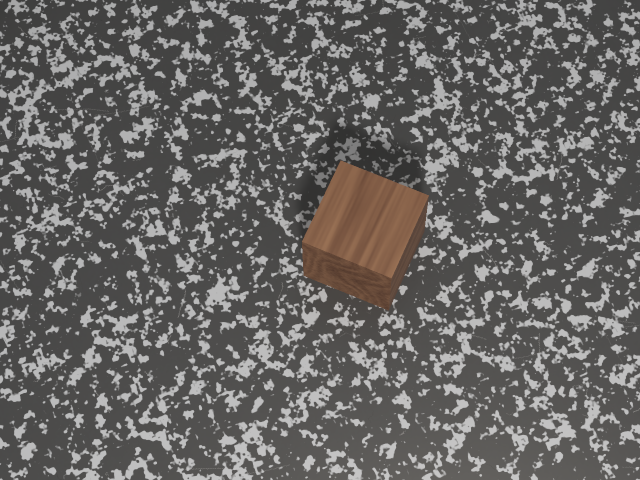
The camera sees the surface at (539, 273) at a depth of 85.1 cm.
In camera coordinates, the surface at (376, 242) has a depth of 80.9 cm.
As the crow flies, the block seen at (364, 235) to the surface at (390, 224) is 1.3 cm.
From where the picture was taken, the block seen at (364, 235) is about 81.0 cm away.
